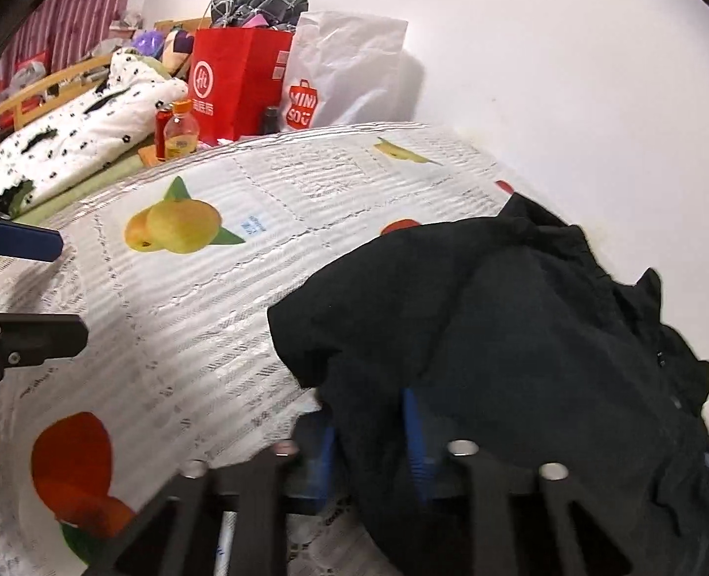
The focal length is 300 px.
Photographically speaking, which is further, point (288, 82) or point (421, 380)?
point (288, 82)

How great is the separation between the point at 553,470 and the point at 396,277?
102mm

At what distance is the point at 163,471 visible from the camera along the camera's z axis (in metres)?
0.083

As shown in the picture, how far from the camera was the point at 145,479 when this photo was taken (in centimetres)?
7.8

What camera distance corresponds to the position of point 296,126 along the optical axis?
52.2 centimetres

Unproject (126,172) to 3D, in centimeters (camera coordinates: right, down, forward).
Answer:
(-57.5, -30.3, 57.4)

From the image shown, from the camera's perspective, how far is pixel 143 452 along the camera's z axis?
0.279 feet

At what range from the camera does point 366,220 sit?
0.217 m

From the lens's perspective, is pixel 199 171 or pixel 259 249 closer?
pixel 259 249

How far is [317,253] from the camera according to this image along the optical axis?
7.17 inches

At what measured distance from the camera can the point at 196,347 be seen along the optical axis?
12.3 centimetres

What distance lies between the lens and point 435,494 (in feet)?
0.194

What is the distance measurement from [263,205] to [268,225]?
22 millimetres

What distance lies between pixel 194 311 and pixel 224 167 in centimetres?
14.0

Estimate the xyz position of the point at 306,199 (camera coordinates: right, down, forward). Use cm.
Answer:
(-3.5, -6.4, 21.4)

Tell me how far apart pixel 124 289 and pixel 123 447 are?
0.082 meters

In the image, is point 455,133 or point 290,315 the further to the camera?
point 455,133
